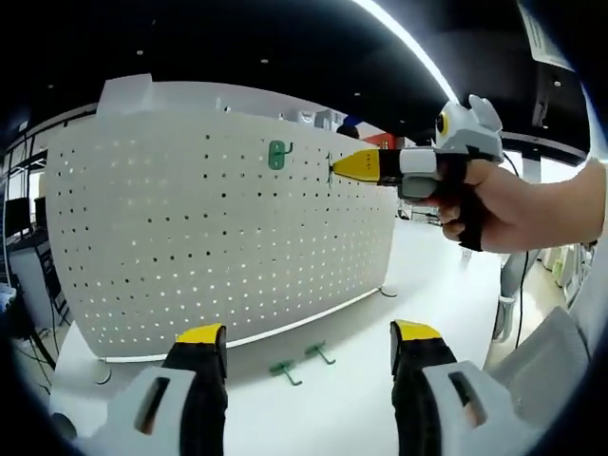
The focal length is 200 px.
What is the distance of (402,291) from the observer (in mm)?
517

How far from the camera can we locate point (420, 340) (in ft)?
0.24

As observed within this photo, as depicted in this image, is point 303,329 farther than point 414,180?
Yes

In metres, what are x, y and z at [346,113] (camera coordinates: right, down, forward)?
(0.767, -2.287, 3.342)

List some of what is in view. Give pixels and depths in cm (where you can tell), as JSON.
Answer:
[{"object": "white pegboard", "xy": [218, 247], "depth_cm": 25.8}, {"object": "white table", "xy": [342, 418]}]

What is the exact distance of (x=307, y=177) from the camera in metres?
0.32

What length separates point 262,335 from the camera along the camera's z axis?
13.28 inches

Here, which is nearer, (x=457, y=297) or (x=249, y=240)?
(x=249, y=240)

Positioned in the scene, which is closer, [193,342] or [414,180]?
[193,342]

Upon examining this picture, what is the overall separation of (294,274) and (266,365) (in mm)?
166

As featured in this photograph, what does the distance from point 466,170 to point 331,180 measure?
242mm

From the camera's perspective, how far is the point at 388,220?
483 millimetres

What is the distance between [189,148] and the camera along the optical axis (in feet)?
0.67

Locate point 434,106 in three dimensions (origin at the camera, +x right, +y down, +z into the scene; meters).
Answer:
(2.461, -2.406, 2.709)

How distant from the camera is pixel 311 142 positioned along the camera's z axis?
30.4 cm

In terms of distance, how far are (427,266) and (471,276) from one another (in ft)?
0.66

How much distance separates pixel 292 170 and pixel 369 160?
0.16 meters

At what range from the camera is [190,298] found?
0.805 ft
